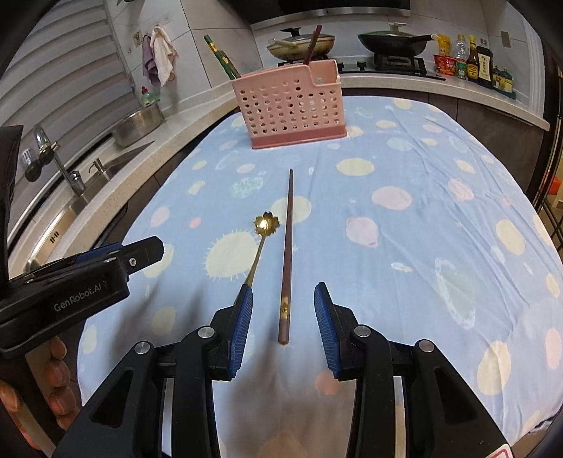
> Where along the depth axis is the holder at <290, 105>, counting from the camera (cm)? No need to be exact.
33 cm
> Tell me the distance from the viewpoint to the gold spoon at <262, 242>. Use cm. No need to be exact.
23 cm
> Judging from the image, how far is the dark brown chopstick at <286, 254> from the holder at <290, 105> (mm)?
268 mm
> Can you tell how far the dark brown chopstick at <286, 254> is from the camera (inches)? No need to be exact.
8 in
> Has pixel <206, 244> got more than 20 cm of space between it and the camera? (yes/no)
yes
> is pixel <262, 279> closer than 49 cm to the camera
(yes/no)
yes
